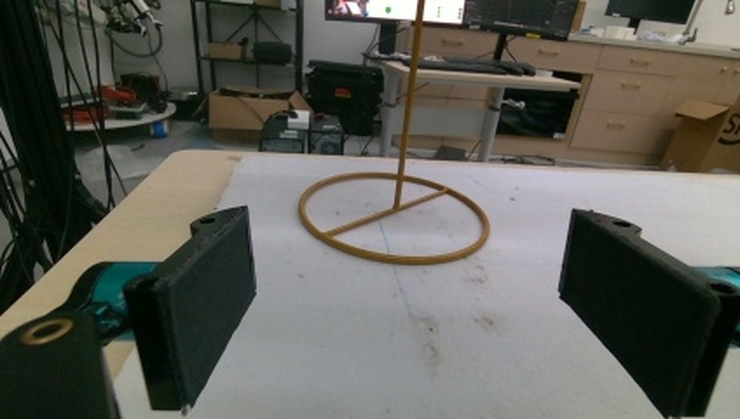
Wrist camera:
The spot at (x=335, y=53) lies at roughly 10.1 feet from the camera.
Of the two, the spot at (x=260, y=112) and the spot at (x=257, y=77), the one nearest the camera is the spot at (x=260, y=112).
The actual distance between the spot at (x=716, y=109) and the spot at (x=196, y=61) is close to 11.6 feet.
In the real scene, the spot at (x=500, y=63) and the spot at (x=260, y=112) are separated by 4.9 feet, point to point.
Seen from the camera, of the spot at (x=500, y=63) and the spot at (x=716, y=109) the further one is the spot at (x=716, y=109).
Along the camera's viewing axis, the spot at (x=627, y=89) is 8.8 feet out.
The spot at (x=196, y=61) has a depth from the camera of 9.1 feet.
Measured in 3D, the distance from the spot at (x=627, y=89) to the spot at (x=257, y=77) is 9.1 feet.
